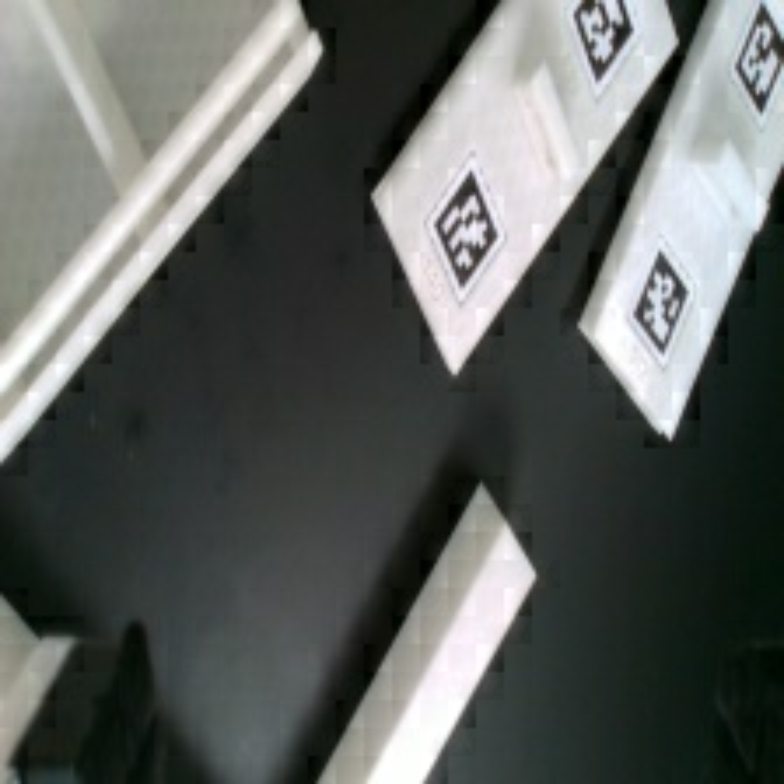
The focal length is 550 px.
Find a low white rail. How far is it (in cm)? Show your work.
Pixel: (456, 649)
Endpoints: (400, 633), (480, 677)
Span in pixels = √((480 - 400)² + (677 - 633)²) = 91 px
Physical span ≈ 3.8 cm
Depth = focal length · physical span / span in pixels = 550 · 3.8 / 91 = 23.0 cm
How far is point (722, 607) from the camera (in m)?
0.296
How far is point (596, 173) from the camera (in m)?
0.249
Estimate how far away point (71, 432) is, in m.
0.217
